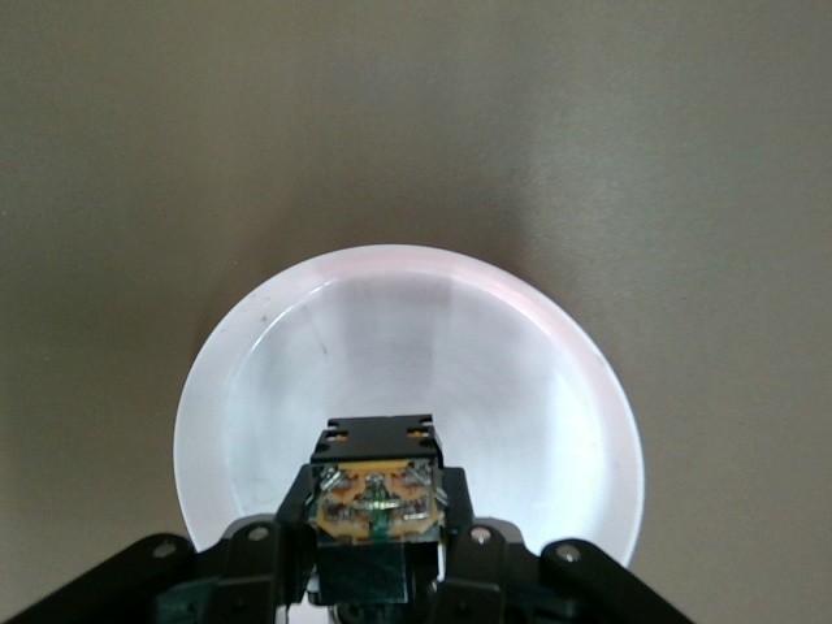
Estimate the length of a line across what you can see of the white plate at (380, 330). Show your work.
Real size ≈ 17.6 cm
Edge pixels: (184, 393), (629, 408)
Size in pixels = √((629 − 184)² + (408 − 393)²) = 445 px
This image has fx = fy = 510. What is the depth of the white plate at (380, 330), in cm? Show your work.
Distance from the camera = focal length × real size / size in pixels = 510 × 17.6 / 445 = 20.2 cm
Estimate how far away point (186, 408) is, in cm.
20.7
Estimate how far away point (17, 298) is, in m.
0.23
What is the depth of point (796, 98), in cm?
17.6
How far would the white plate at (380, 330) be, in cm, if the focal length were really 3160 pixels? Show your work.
Distance from the camera = focal length × real size / size in pixels = 3160 × 17.6 / 445 = 125.0 cm
